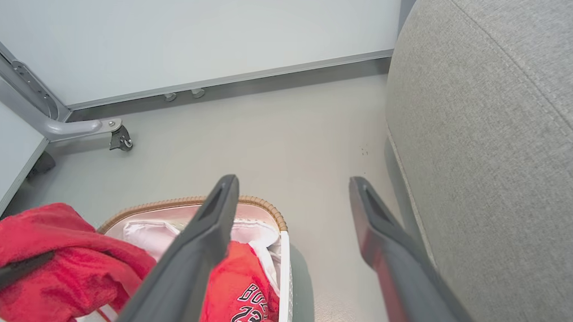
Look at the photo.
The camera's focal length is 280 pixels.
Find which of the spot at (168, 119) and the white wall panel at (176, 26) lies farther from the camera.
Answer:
the spot at (168, 119)
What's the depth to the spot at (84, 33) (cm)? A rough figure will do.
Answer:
62 cm
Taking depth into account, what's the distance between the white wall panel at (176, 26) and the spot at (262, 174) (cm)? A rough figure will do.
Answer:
39 cm
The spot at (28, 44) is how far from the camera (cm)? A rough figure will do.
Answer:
64 cm
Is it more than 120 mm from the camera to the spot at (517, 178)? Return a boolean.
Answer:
true
